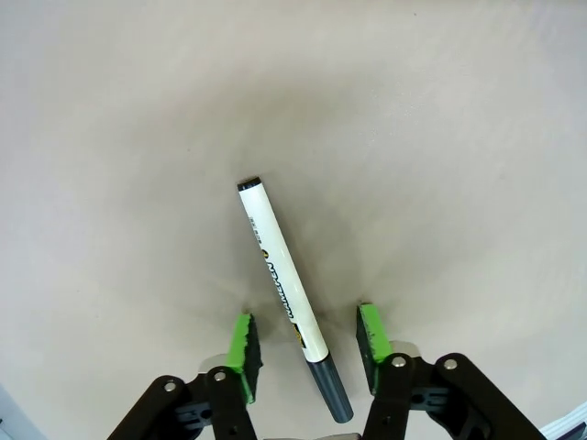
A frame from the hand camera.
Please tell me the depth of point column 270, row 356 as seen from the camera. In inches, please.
6.5
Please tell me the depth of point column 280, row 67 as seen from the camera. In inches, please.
4.7
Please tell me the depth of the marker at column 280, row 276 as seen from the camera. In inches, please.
5.5
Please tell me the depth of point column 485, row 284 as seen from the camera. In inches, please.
5.8
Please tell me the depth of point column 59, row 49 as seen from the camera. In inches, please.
4.6
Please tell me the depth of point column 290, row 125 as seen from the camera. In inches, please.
5.0
